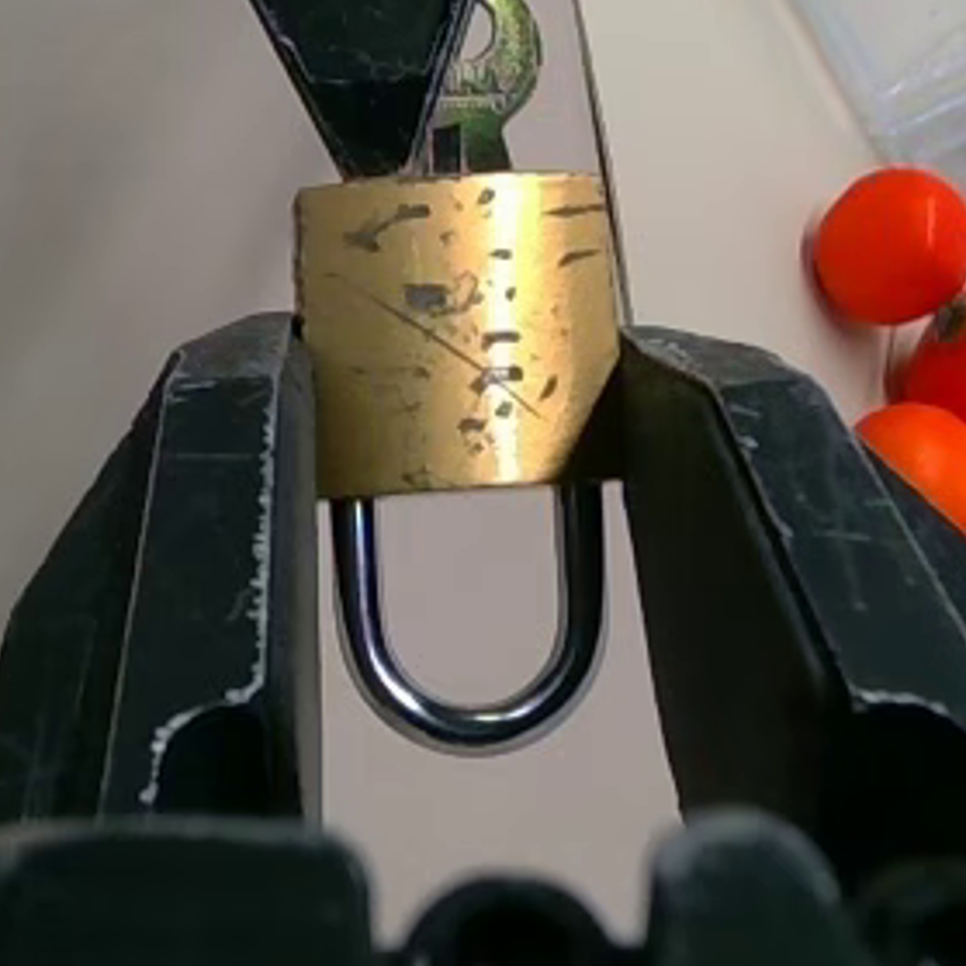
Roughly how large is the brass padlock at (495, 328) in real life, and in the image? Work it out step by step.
Real size ≈ 2.4 cm
Endpoints: (305, 343), (619, 319)
Size in the image = sqrt((619 - 305)^2 + (343 - 319)^2) = 315 px
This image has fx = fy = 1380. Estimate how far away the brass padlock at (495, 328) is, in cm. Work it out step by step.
Depth = focal length * real size / size in the image = 1380 * 2.4 / 315 = 10.5 cm
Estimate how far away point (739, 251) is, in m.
0.35
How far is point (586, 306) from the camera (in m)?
0.10
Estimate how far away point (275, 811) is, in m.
0.06
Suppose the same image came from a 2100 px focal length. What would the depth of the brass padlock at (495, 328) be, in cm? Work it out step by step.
Depth = focal length * real size / size in the image = 2100 * 2.4 / 315 = 16.0 cm
